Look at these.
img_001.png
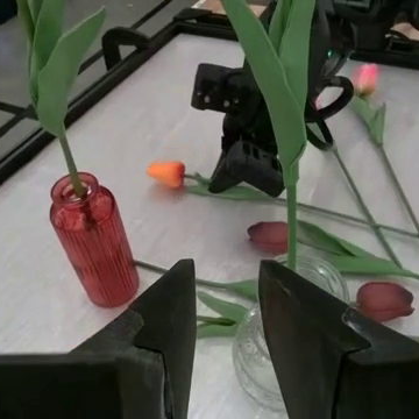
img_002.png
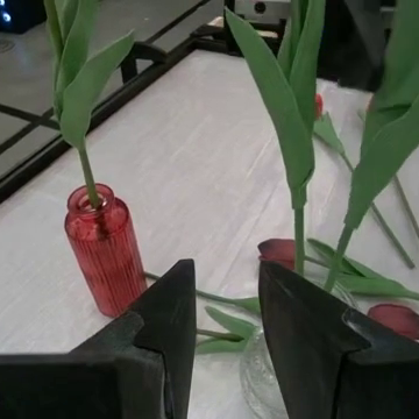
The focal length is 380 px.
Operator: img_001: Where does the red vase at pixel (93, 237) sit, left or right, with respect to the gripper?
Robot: left
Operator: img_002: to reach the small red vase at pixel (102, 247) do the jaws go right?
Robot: no
